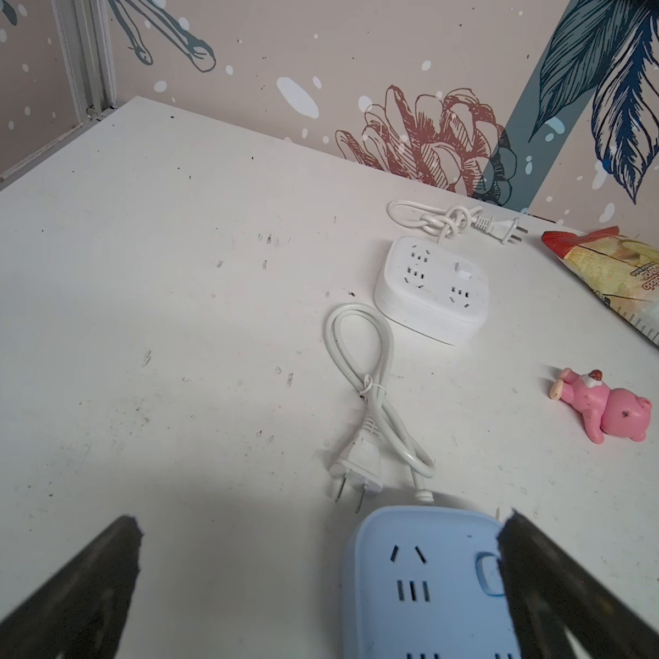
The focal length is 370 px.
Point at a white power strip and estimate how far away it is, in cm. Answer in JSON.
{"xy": [431, 289], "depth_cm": 32.1}
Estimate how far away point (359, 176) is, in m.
0.496
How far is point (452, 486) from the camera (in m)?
0.243
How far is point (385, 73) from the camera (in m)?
0.473
